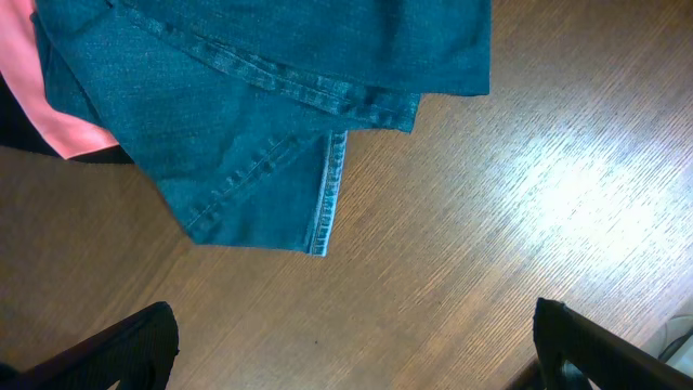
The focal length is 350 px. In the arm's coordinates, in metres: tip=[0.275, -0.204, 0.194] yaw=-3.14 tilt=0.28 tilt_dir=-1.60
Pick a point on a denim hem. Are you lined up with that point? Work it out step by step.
Denim hem: at (326, 210)
Spot straight below the gripper: (342, 199)
Error right in the picture ~ -0.013 m
Error up in the picture ~ -0.008 m
Picture right, in the arm's axes = (cos(yaw), sin(yaw)) = (cos(-3.14), sin(-3.14)) = (-1.000, -0.002)
Picture up, in the arm's axes = (-sin(yaw), cos(yaw)) = (0.002, -1.000)
Move = error right * picture right + error up * picture up = -0.013 * (-1.000, -0.002) + (-0.008) * (0.002, -1.000) = (0.013, 0.008) m
New position = tip + move = (0.275, -0.204) + (0.013, 0.008) = (0.288, -0.196) m
Length of the move = sqrt(0.013**2 + 0.008**2) = 0.015 m
Lined up (within 0.02 m)? 0.015 < 0.02, so yes
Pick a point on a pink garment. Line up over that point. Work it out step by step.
Pink garment: at (70, 134)
Spot straight below the gripper: (342, 199)
Error right in the picture ~ -0.183 m
Error up in the picture ~ 0.051 m
Picture right, in the arm's axes = (cos(yaw), sin(yaw)) = (cos(-3.14), sin(-3.14)) = (-1.000, -0.002)
Picture up, in the arm's axes = (-sin(yaw), cos(yaw)) = (0.002, -1.000)
Move = error right * picture right + error up * picture up = -0.183 * (-1.000, -0.002) + 0.051 * (0.002, -1.000) = (0.183, -0.051) m
New position = tip + move = (0.275, -0.204) + (0.183, -0.051) = (0.458, -0.255) m
Length of the move = sqrt(0.183**2 + (-0.051)**2) = 0.190 m
Lined up already (within 0.02 m)? 0.190 >= 0.02, so no
